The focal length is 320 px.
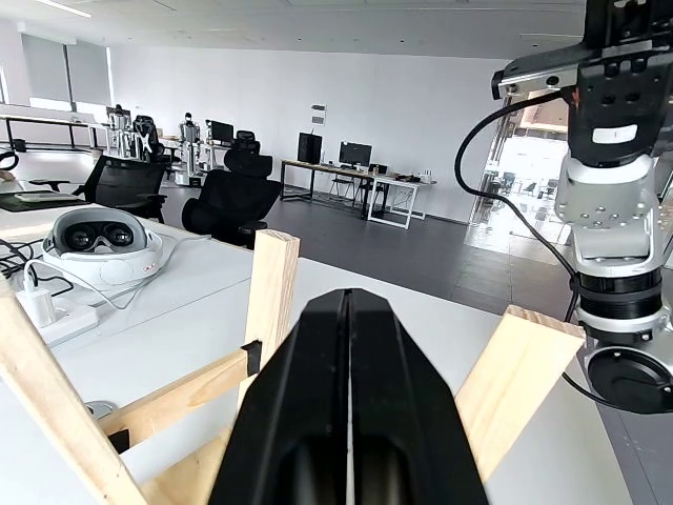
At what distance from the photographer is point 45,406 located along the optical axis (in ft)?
0.456

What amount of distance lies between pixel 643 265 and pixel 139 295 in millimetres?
719

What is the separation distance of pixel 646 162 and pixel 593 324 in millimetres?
150

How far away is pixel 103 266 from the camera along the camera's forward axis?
0.572m

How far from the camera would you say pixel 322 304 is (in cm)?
8.6

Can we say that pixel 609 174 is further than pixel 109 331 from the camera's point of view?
No

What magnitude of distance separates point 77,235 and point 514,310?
0.876 meters

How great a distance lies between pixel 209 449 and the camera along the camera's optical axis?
30.5 cm

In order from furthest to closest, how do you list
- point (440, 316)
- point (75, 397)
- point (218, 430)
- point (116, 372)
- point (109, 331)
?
point (440, 316)
point (109, 331)
point (116, 372)
point (218, 430)
point (75, 397)

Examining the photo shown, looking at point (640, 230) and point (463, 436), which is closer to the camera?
point (463, 436)

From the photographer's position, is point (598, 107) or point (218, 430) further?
point (218, 430)

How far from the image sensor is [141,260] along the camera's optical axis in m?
0.615

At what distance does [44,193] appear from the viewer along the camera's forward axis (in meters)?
1.136

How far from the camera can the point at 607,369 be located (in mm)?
294

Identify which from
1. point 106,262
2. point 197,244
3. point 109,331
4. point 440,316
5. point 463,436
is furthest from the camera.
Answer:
point 197,244

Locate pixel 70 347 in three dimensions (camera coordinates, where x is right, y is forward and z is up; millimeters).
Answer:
(-381, 445, -99)

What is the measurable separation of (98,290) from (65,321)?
0.452 ft

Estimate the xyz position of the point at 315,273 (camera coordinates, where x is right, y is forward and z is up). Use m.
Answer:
(-0.071, 0.806, 0.009)

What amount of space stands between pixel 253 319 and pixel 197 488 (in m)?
0.150

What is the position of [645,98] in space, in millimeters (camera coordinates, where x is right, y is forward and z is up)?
(169, 176, 100)

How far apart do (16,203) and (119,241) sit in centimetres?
59.0

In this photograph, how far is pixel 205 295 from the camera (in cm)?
63.2

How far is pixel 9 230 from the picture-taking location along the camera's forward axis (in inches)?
31.77
